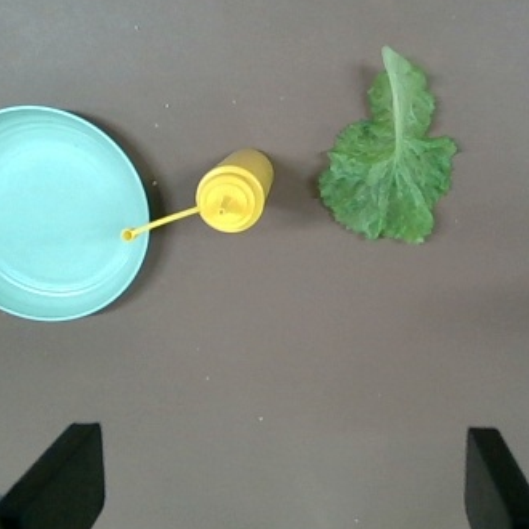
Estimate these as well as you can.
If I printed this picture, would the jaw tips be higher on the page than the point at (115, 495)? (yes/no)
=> Yes
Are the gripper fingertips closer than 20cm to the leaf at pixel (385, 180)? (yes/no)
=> No
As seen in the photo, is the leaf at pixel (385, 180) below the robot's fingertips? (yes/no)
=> No
